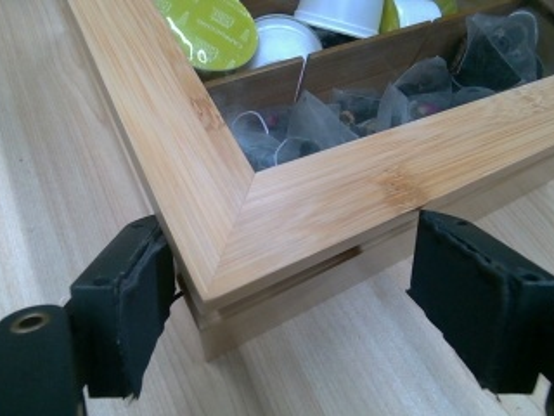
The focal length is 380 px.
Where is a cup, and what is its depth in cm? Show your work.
Pixel: (348, 18)
Endpoints: (296, 19), (380, 19)
Size in pixels = 380 - 296 = 84 px
True size ≈ 4.2 cm
Depth = focal length · true size / size in pixels = 380 · 4.2 / 84 = 19.0 cm
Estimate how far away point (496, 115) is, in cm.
11.5
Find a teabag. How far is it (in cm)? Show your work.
Pixel: (499, 65)
Endpoints: (465, 53), (536, 49)
Size in pixels = √((536 - 465)² + (53 - 49)²) = 71 px
True size ≈ 3.5 cm
Depth = focal length · true size / size in pixels = 380 · 3.5 / 71 = 18.7 cm
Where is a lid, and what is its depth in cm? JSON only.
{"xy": [212, 23], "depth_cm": 16.1}
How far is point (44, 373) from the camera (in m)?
0.052
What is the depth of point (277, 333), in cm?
17.2
